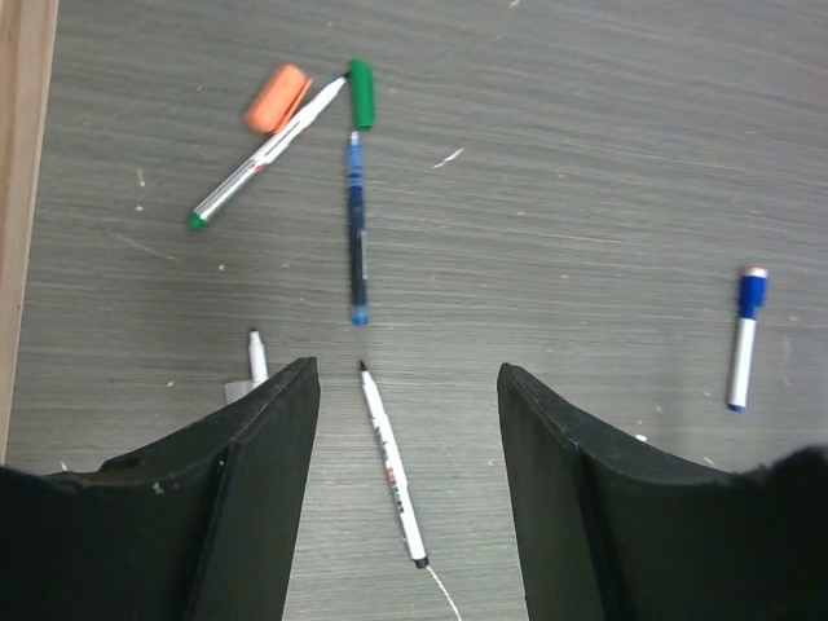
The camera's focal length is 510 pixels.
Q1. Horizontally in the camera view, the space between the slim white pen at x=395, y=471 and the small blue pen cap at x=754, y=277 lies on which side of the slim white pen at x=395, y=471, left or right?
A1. right

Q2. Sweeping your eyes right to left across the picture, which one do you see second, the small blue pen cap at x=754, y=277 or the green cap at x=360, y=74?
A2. the green cap

